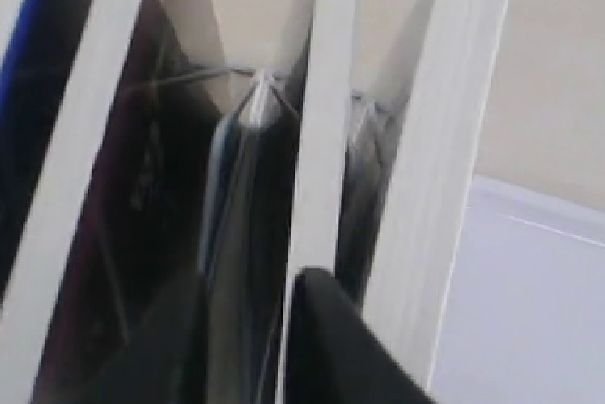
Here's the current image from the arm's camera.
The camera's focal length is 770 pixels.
(1) With respect to the gripper, is the tray at [602, 356] located on the left or on the right?
Solution: right
(2) How far is the blue book at [10, 115] displaced sideways from the gripper fingers (millimetres)?
Solution: left by 59
(3) vertical distance from gripper axis to the tray at [602, 356] (end-effector frame) (millimetres)?
Solution: down by 158
